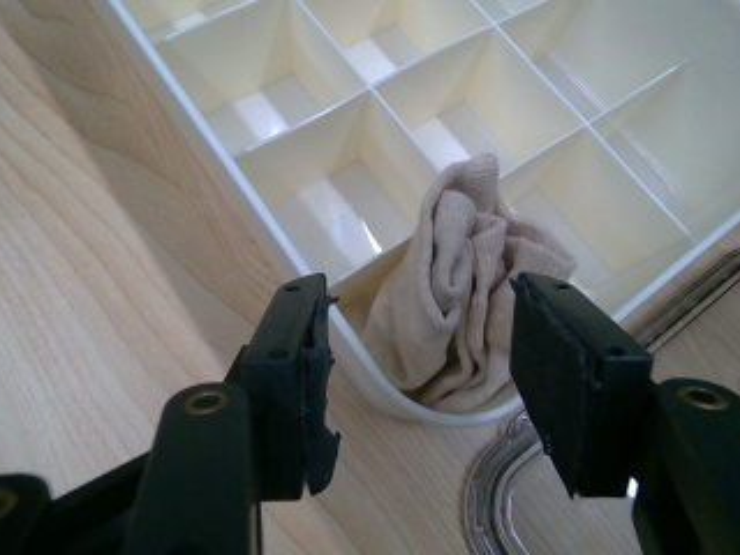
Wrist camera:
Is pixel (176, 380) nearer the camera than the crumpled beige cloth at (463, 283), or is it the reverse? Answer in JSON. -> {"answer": "crumpled beige cloth at (463, 283)"}
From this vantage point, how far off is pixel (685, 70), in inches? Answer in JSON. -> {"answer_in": 8.4}
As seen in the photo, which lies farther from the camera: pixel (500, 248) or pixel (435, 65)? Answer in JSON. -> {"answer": "pixel (435, 65)"}
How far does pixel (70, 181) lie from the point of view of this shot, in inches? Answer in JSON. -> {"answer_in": 8.6}
